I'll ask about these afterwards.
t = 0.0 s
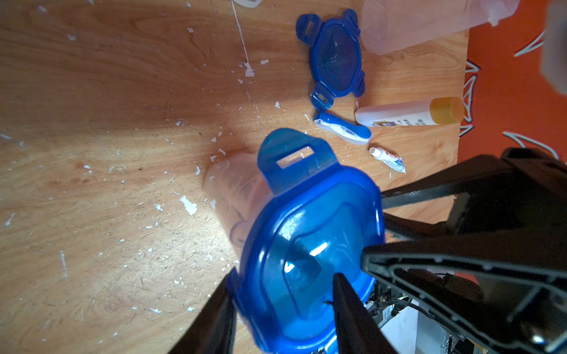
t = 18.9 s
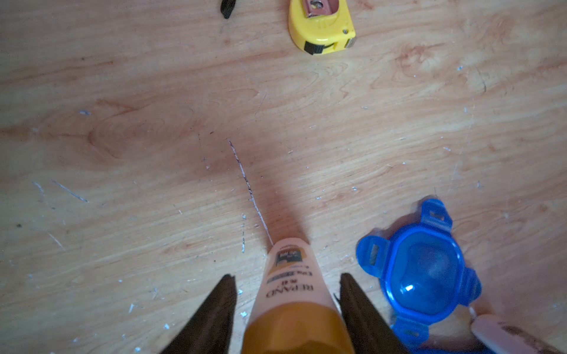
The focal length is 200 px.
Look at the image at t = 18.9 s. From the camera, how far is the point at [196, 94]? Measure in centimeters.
The camera is 18.5 cm from the point at [196, 94].

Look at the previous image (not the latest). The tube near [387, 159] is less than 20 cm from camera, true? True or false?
False.

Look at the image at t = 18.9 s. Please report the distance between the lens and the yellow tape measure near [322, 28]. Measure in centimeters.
I'd estimate 17.9 cm.

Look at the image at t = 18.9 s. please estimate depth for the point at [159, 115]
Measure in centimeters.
I'd estimate 18.0 cm.

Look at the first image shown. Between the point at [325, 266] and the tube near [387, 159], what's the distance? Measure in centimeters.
Best guess: 27.5 cm.

